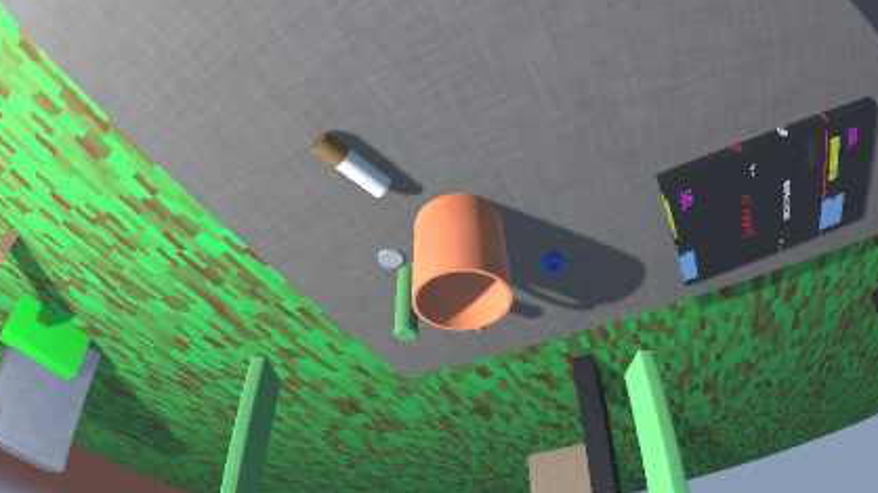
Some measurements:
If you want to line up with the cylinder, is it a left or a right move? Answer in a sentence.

To bring the tool in line with the cylinder, nudge it left.

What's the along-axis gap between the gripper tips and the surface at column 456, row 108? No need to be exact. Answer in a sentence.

The approach-axis offset between the TCP and the surface at column 456, row 108 is 24 cm.

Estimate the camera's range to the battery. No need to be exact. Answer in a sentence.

The battery lies at roughly 33 cm from the camera.

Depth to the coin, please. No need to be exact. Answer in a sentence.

Looking through the camera, the coin is about 43 cm away.

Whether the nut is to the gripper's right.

Yes.

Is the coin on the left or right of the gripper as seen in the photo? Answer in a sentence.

The lateral correction needed for the coin is to the left.

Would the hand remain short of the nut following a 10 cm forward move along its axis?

Yes.

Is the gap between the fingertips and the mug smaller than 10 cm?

No.

